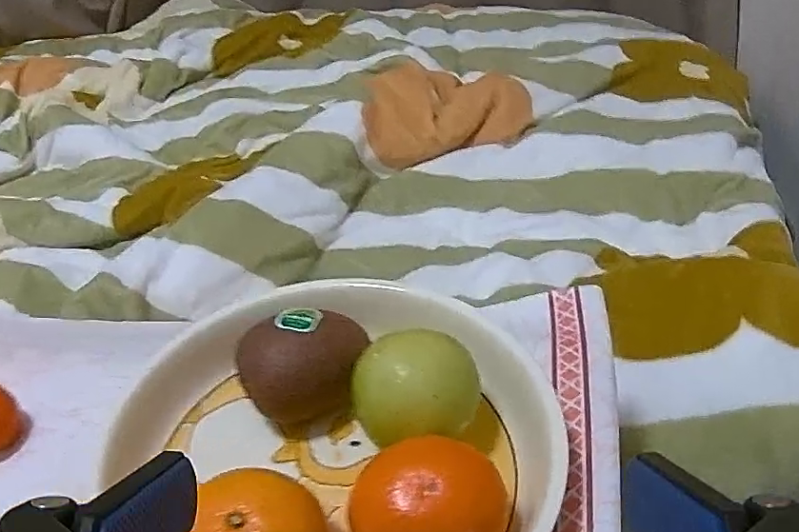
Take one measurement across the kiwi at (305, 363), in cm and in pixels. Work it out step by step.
Actual size ≈ 5.0 cm
Edge pixels: (288, 310), (323, 416)
Size in pixels = √((323 − 288)² + (416 − 310)²) = 112 px
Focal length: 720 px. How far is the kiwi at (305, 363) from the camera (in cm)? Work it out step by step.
Distance = focal length × actual size ÷ size in pixels = 720 × 5.0 ÷ 112 = 32.1 cm
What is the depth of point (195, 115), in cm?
98.0
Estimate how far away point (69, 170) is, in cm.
89.4
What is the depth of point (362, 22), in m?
1.132
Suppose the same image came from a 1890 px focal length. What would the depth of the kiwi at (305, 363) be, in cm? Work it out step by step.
Distance = focal length × actual size ÷ size in pixels = 1890 × 5.0 ÷ 112 = 84.4 cm
